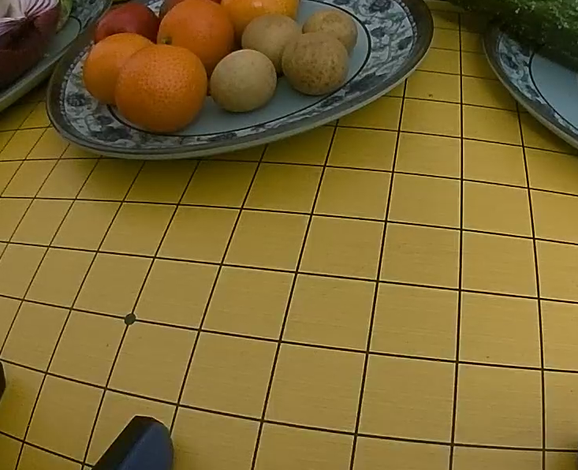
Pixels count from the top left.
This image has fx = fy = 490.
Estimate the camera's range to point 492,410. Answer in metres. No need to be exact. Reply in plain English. I'd estimate 0.11 meters.
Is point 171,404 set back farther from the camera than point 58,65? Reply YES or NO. NO.
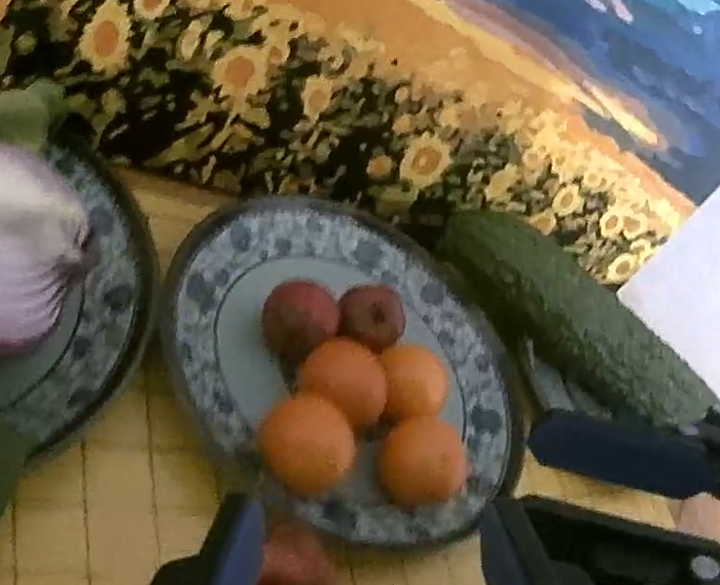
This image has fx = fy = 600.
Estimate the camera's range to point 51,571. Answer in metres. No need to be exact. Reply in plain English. I'd estimate 0.15 meters.
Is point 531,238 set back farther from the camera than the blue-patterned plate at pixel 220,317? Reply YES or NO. YES.
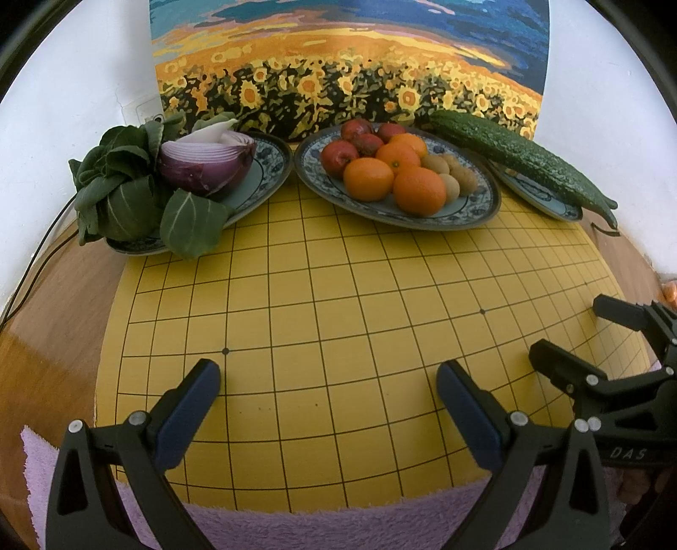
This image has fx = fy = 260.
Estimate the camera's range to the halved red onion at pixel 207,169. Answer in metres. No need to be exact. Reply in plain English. I'd estimate 0.13 meters.
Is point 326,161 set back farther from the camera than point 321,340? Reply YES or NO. YES.
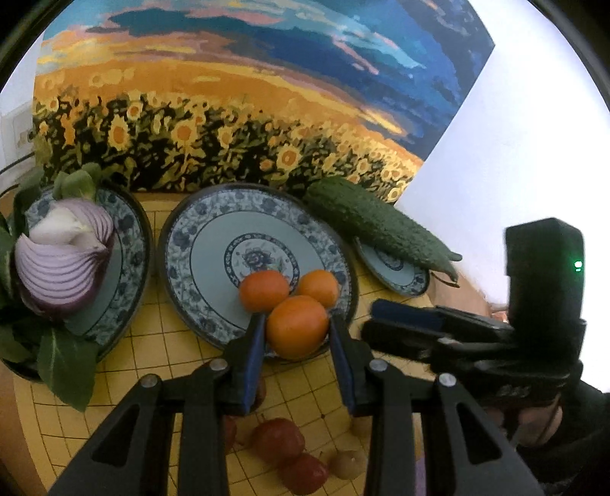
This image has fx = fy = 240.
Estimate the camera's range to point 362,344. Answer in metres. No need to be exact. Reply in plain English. I'd estimate 0.09 meters.
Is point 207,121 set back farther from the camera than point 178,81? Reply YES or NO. YES.
